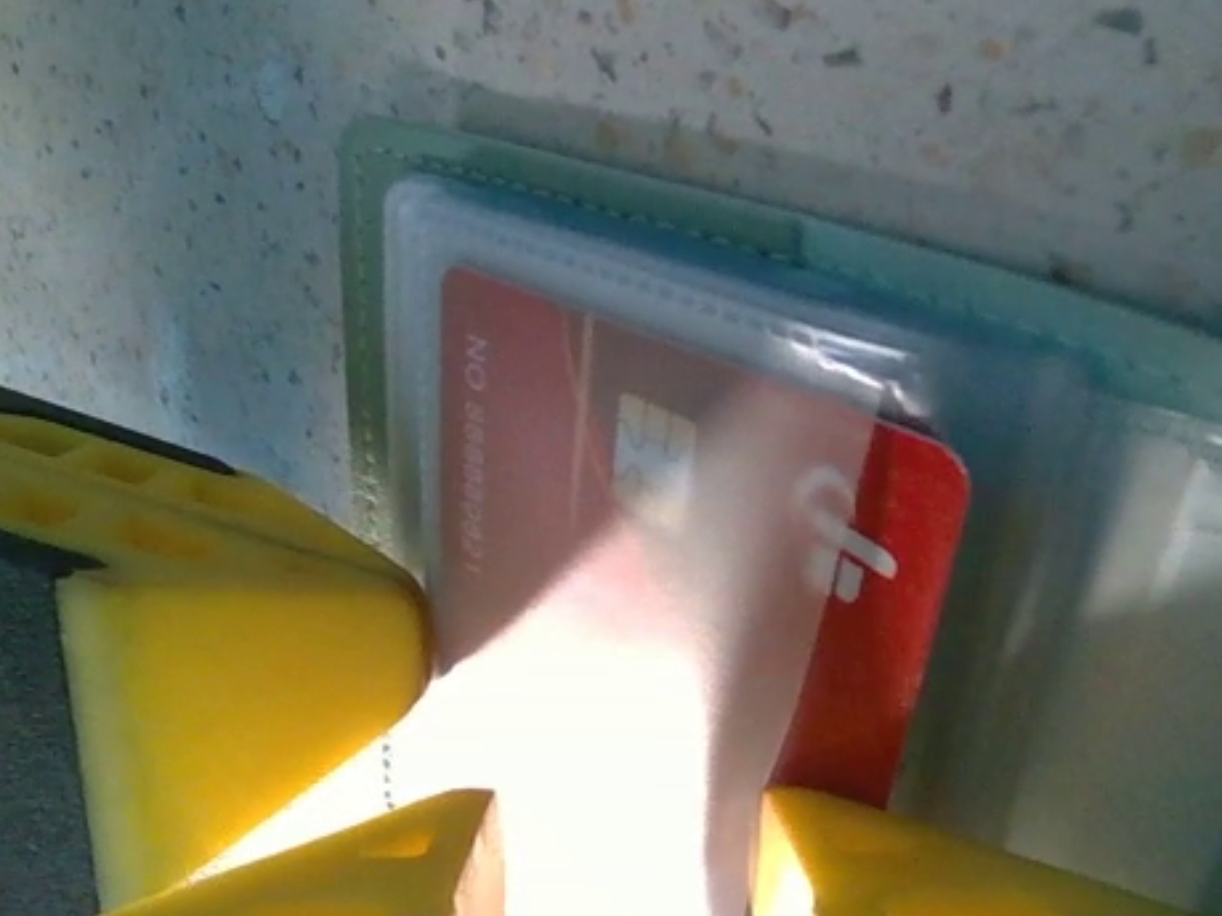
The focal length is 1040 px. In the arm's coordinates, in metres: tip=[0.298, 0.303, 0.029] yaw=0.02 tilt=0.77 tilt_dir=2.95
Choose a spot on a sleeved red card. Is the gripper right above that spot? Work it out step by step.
Sleeved red card: at (561, 447)
Where the gripper would land: (698, 791)
Gap right in the picture ≈ -0.017 m
Gap up in the picture ≈ 0.031 m
Picture right, in the arm's axes = (cos(yaw), sin(yaw)) = (cos(0.02), sin(0.02)) = (1.000, 0.020)
Picture up, in the arm's axes = (-sin(yaw), cos(yaw)) = (-0.020, 1.000)
Move = gap right · picture right + gap up · picture up = -0.017 · (1.000, 0.020) + 0.031 · (-0.020, 1.000) = (-0.018, 0.031) m
New position = tip + move = (0.298, 0.303) + (-0.018, 0.031) = (0.280, 0.334) m
Length of the move = √((-0.018)² + 0.031²) = 0.036 m
Lined up (within 0.02 m)? 0.036 ≥ 0.02, so no
